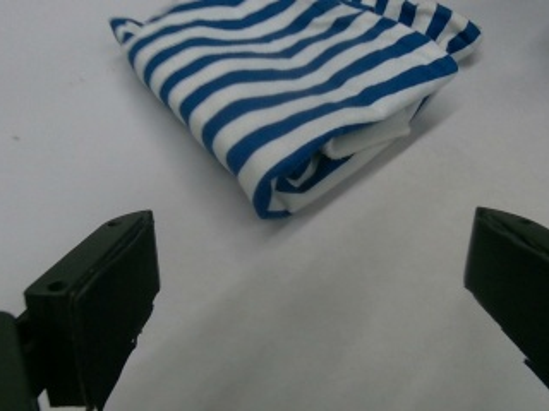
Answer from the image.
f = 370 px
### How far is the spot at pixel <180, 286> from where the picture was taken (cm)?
13.4cm

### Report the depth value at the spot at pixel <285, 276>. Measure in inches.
5.4in

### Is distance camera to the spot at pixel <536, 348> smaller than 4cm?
no

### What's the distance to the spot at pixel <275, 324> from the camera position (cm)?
12.7cm

